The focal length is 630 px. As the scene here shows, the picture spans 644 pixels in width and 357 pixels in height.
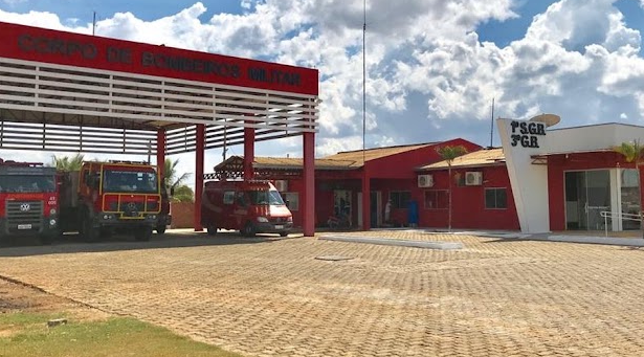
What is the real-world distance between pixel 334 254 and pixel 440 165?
16113mm

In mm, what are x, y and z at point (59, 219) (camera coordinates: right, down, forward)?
(-9323, 1448, 22502)

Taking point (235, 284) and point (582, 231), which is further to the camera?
point (582, 231)

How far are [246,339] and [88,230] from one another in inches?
679

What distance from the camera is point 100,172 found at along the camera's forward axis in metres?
22.1

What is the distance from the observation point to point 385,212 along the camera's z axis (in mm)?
36238

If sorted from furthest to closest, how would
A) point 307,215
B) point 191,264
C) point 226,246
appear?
point 307,215 → point 226,246 → point 191,264

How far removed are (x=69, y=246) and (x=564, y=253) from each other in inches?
626

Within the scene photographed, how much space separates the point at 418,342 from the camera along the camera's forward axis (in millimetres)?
7247

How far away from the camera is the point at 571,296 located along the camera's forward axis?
10.6 metres

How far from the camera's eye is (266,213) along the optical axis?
25890mm

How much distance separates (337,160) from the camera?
36.6m

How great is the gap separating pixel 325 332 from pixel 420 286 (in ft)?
15.0

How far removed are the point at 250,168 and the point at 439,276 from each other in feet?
52.0

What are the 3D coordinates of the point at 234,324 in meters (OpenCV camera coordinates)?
(-1.15, 1.90, 8.26)

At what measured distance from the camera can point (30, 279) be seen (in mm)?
12564

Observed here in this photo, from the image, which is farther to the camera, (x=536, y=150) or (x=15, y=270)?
(x=536, y=150)

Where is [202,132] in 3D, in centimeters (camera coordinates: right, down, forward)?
(-578, -223, 3060)

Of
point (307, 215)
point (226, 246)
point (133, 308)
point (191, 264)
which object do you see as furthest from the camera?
point (307, 215)

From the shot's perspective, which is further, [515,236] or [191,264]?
[515,236]

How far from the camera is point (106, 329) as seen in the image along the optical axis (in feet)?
25.2

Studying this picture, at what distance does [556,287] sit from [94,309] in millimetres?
8069

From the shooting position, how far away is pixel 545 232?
2721 cm
